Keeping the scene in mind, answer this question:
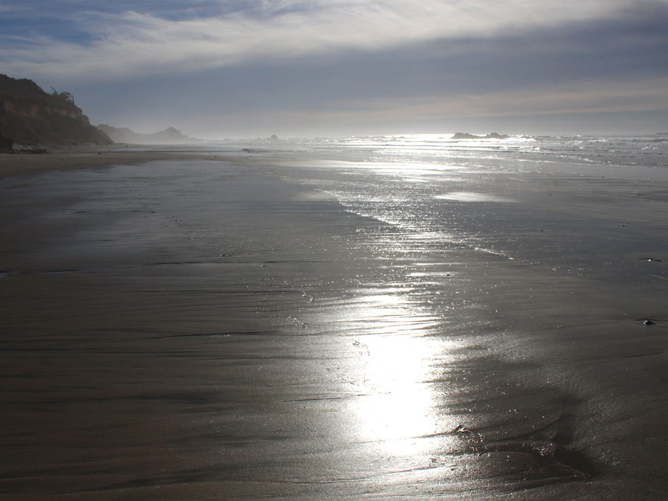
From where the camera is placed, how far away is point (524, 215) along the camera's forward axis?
9.01 meters

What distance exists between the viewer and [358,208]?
9.78 m

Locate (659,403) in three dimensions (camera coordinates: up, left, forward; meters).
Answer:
(-0.87, -1.86, 2.71)

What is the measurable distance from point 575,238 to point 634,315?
10.7 ft

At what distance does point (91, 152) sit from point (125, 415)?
42569 millimetres

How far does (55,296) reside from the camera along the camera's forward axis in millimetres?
4299

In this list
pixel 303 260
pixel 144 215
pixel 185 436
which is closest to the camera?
pixel 185 436

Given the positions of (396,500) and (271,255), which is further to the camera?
(271,255)

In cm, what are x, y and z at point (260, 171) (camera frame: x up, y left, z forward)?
(330, 308, 1951)

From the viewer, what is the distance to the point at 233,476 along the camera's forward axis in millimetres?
2057

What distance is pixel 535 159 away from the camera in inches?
1189

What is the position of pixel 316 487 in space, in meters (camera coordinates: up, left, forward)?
(-1.02, 0.08, 2.02)

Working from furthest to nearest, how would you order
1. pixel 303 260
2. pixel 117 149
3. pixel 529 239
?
pixel 117 149, pixel 529 239, pixel 303 260

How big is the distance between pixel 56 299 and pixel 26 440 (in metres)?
2.29

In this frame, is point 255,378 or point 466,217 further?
point 466,217

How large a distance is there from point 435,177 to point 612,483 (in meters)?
15.8

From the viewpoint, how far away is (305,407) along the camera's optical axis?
8.59 ft

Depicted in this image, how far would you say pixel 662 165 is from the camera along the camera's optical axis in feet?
74.2

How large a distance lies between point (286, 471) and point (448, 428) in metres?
0.88

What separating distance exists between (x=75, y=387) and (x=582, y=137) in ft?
268

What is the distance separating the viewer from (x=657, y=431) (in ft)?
8.04

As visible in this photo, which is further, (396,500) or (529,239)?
(529,239)

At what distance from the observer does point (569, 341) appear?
3519mm
